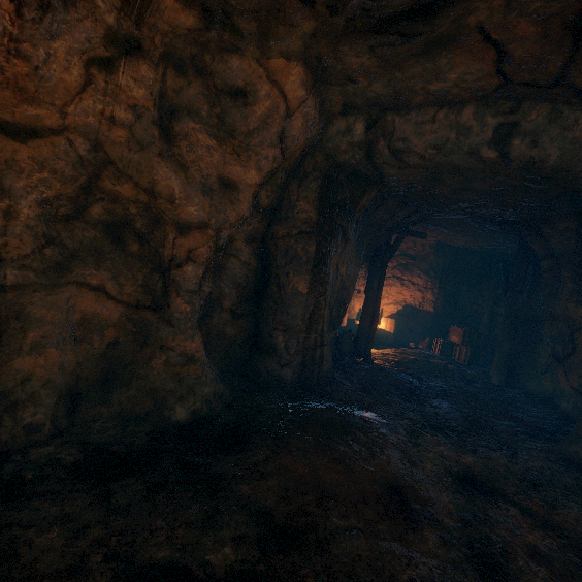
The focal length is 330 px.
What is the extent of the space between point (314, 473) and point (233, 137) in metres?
4.57

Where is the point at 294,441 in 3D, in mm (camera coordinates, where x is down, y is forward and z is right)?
(1851, 4102, 35)

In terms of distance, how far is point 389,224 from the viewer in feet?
30.0

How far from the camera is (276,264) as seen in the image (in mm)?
6530

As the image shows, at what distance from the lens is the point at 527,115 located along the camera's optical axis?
4.93 metres

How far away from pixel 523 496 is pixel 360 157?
555cm

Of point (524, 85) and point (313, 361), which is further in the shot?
point (313, 361)

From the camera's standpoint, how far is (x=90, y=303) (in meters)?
4.29

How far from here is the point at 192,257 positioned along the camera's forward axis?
4.77m

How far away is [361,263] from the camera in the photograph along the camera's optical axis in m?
10.1

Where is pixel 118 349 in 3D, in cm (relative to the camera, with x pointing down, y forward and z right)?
(80, 446, -238)

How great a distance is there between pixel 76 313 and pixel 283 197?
409 centimetres

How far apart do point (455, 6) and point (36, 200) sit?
5.09 meters

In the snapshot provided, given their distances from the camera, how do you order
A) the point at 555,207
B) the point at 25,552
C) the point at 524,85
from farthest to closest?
1. the point at 555,207
2. the point at 524,85
3. the point at 25,552

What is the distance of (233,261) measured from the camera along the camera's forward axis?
20.6 feet

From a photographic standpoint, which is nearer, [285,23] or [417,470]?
[285,23]

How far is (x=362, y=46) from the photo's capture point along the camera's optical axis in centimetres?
404

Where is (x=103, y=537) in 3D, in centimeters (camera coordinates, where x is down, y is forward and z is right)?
(182, 242, -139)

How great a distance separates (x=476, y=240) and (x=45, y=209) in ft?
40.5

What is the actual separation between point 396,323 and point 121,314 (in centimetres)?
1241

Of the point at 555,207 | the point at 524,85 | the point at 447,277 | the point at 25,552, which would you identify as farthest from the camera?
the point at 447,277

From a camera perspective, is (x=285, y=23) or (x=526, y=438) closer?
(x=285, y=23)

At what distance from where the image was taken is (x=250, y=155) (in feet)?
17.0
